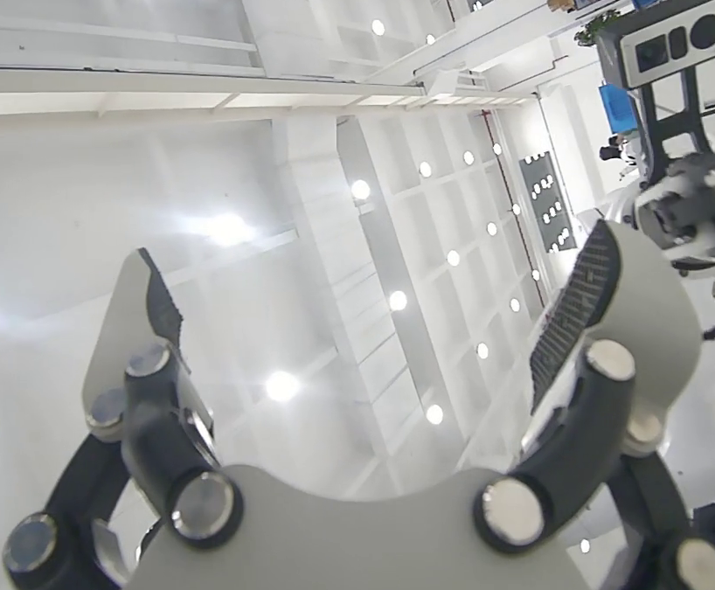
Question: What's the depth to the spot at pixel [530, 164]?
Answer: 8.36 m

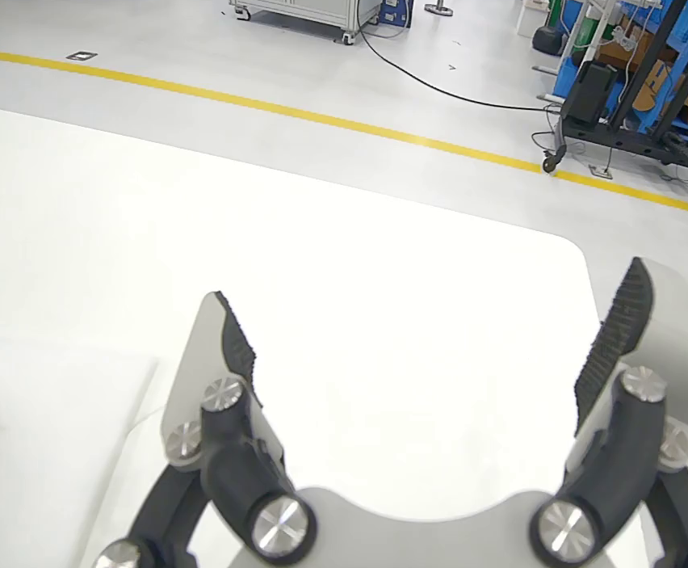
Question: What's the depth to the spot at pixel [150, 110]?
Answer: 1.94 m

